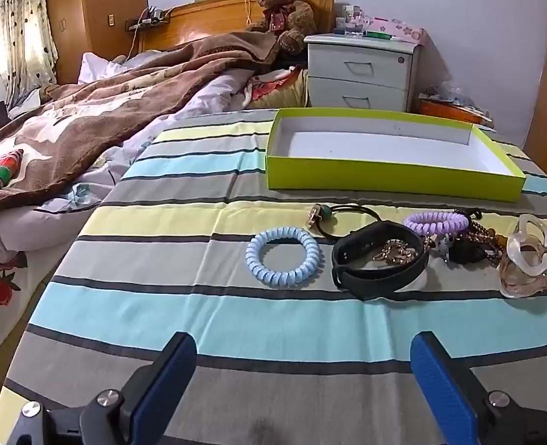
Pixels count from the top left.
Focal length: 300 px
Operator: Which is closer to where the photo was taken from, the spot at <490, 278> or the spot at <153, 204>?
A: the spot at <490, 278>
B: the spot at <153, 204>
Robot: A: the spot at <490, 278>
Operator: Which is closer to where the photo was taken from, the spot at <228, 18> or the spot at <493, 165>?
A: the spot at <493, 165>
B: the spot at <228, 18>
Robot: A: the spot at <493, 165>
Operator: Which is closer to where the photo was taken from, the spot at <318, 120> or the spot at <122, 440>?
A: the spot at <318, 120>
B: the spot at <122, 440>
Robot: B: the spot at <122, 440>
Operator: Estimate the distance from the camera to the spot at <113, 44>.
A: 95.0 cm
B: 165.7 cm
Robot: B: 165.7 cm
